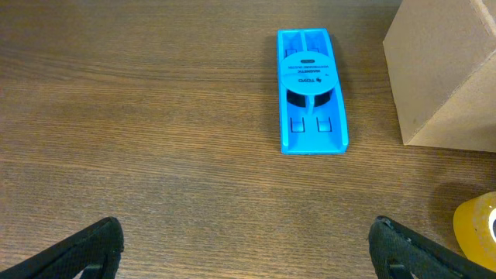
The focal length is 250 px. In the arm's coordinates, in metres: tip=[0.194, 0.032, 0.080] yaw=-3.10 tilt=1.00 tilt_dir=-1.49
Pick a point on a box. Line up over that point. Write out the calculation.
Box: at (439, 41)
Going straight down, the gripper lands at: (256, 258)
Offset right in the picture ≈ 0.130 m
Offset up in the picture ≈ 0.128 m
Picture right, in the arm's axes = (cos(yaw), sin(yaw)) = (cos(-3.10), sin(-3.10)) = (-0.999, -0.042)
Picture up, in the arm's axes = (-sin(yaw), cos(yaw)) = (0.042, -0.999)
Move = offset right × picture right + offset up × picture up = 0.130 × (-0.999, -0.042) + 0.128 × (0.042, -0.999) = (-0.124, -0.133) m
Target = tip + move = (0.194, 0.032) + (-0.124, -0.133) = (0.070, -0.101) m
Distance to move = √((-0.124)² + (-0.133)²) = 0.182 m
Lined up already (within 0.02 m)? 0.182 ≥ 0.02, so no
